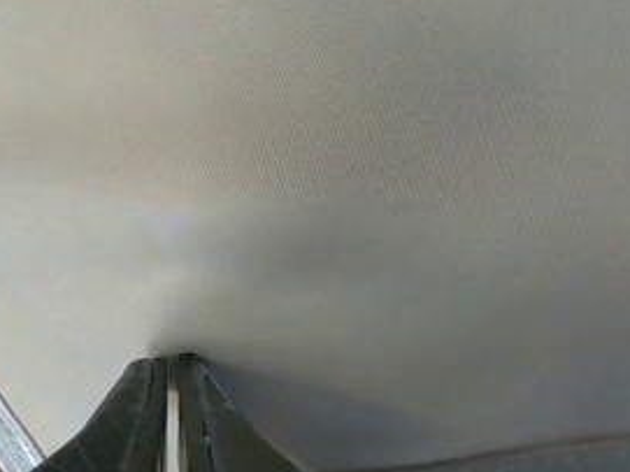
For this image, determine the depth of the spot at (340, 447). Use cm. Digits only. 14.0
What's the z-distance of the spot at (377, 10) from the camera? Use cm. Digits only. 10.6
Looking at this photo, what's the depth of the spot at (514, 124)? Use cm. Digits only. 10.4
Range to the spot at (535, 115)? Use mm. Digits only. 103
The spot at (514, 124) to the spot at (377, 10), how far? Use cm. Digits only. 2.0
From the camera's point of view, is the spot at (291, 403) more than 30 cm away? Nope.
